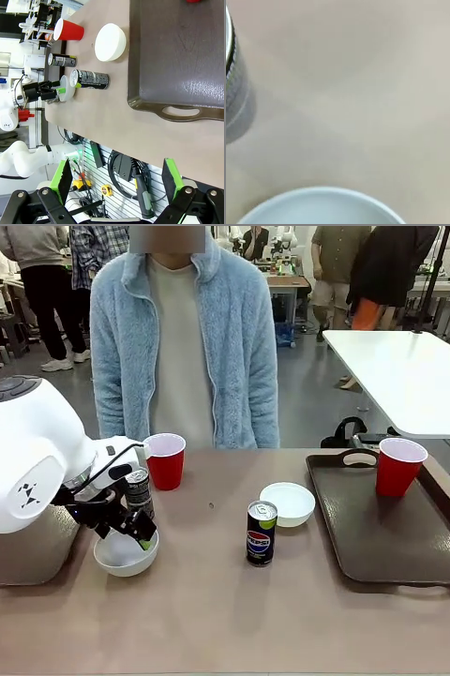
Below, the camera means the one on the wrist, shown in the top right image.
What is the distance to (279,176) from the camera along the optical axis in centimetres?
18.3

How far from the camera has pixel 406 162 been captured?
8.41 inches

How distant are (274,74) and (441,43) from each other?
13.9cm

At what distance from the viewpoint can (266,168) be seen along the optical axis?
0.181 metres

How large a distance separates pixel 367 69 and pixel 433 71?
57 mm

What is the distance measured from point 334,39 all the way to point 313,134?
0.222 ft

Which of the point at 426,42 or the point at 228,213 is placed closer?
the point at 228,213

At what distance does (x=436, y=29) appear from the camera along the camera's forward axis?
0.797 feet

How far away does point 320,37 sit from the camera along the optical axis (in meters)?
0.207

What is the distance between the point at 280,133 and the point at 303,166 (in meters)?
0.025

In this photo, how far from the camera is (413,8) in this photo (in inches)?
9.40

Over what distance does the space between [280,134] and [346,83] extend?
0.056 metres

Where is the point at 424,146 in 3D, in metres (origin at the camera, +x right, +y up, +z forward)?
(0.063, -0.024, 0.220)

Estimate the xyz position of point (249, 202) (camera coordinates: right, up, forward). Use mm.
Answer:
(-53, -54, 175)

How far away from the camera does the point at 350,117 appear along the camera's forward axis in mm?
205

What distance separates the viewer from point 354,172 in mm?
200

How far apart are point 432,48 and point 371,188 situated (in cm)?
12.0

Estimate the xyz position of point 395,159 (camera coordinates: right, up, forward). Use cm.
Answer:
(4.0, -3.2, 21.1)

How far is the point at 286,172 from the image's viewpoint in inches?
7.28
